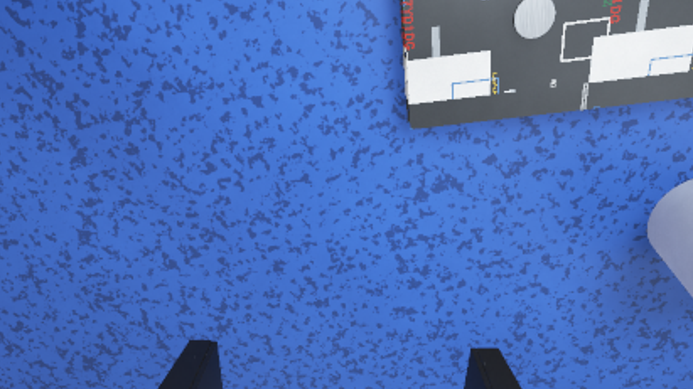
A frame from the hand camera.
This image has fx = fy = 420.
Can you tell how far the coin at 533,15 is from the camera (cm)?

about 21.0 centimeters

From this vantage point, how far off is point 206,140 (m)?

about 0.258 meters

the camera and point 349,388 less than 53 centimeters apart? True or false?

true

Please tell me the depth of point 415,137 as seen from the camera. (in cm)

about 25.3 centimeters

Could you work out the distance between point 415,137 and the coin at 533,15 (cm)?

about 8.4 centimeters

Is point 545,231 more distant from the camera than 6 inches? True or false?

true

